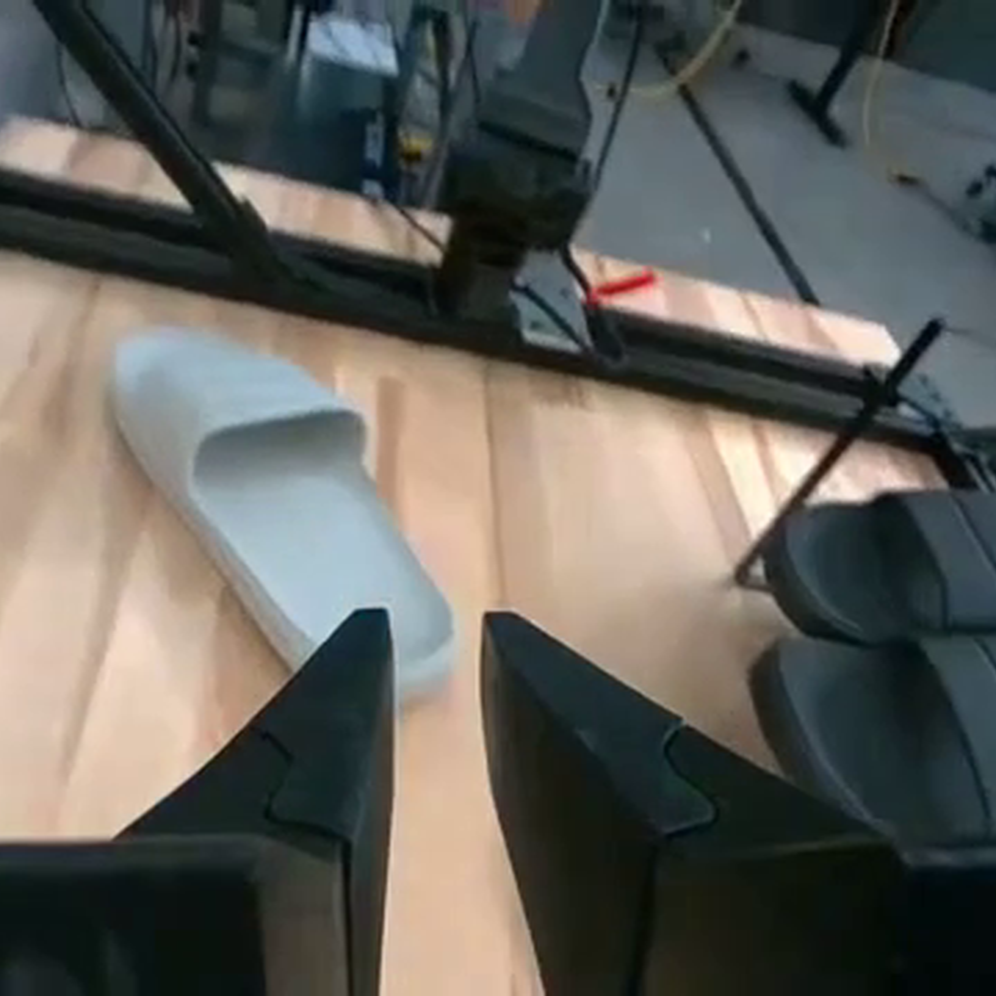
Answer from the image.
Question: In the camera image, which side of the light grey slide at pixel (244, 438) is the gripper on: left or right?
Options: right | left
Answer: right

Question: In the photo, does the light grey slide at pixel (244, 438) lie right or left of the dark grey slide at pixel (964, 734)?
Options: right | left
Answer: left

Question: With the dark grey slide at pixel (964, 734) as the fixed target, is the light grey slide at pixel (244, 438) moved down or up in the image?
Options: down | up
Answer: down

